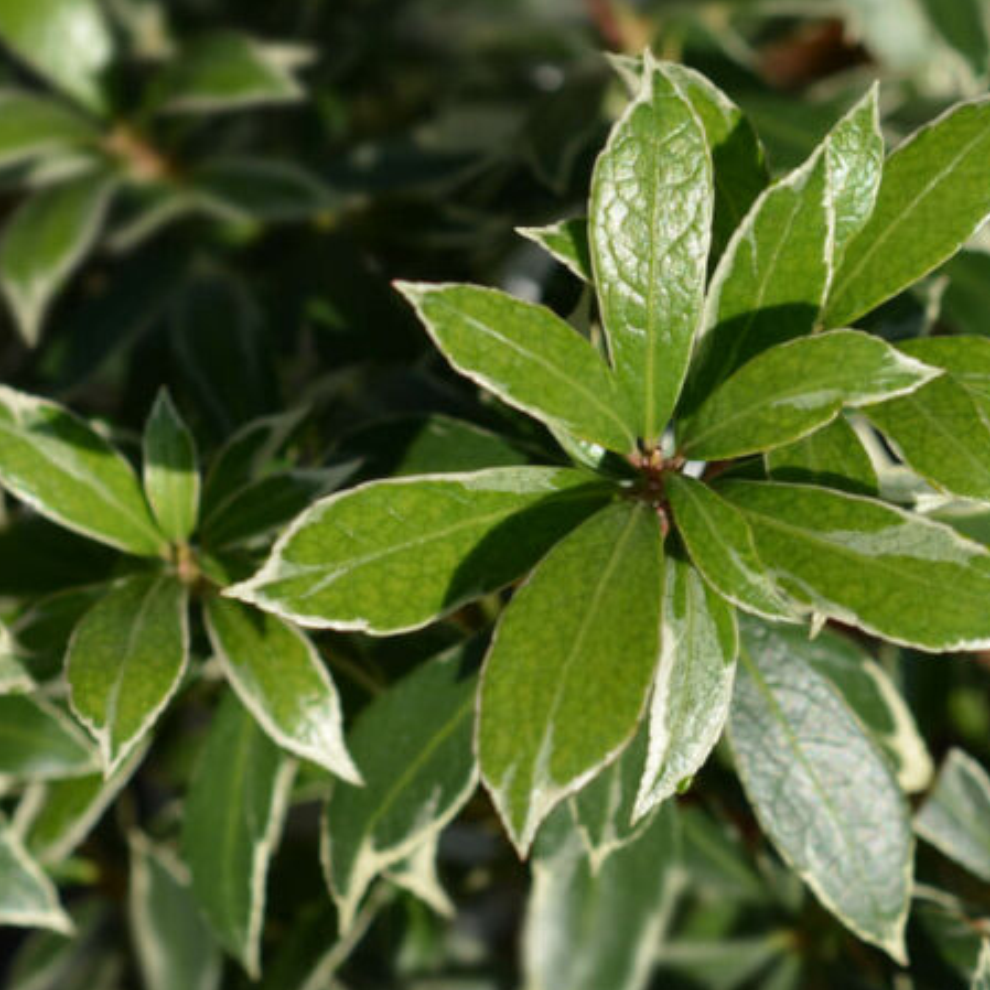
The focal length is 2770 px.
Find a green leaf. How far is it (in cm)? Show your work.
Pixel: (420, 543)
Endpoints: (226, 594), (614, 490)
Size in pixels = √((614 − 226)² + (594 − 490)²) = 402 px
Real size ≈ 4.8 cm
Depth = focal length × real size / size in pixels = 2770 × 4.8 / 402 = 33.1 cm
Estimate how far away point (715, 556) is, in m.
0.328
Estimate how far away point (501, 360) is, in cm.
33.1
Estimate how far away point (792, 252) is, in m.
0.335
